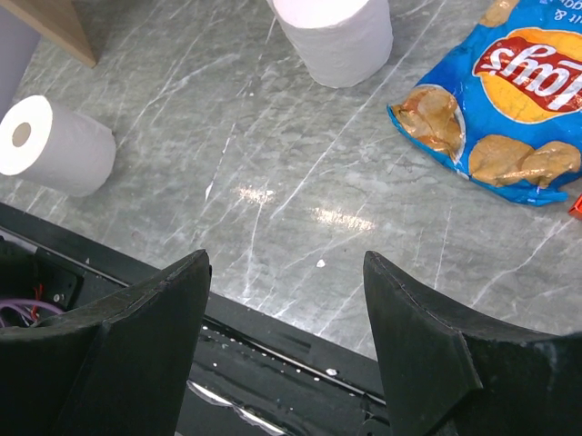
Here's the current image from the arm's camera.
After a 13 centimetres push forward along its pointing axis, is the end effector still shy of the blue chip bag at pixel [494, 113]?
A: No
B: Yes
B
I need the approach-axis distance from the fingertips to the white roll at pixel [57, 149].
A: 14.1 centimetres
B: 27.2 centimetres
C: 7.3 centimetres
D: 52.7 centimetres
B
Camera view: the white roll at pixel [57, 149] left or right of the gripper?
A: left
B: right
A
Should the hand be moved left or right to match up with the blue chip bag?
A: left
B: right
B
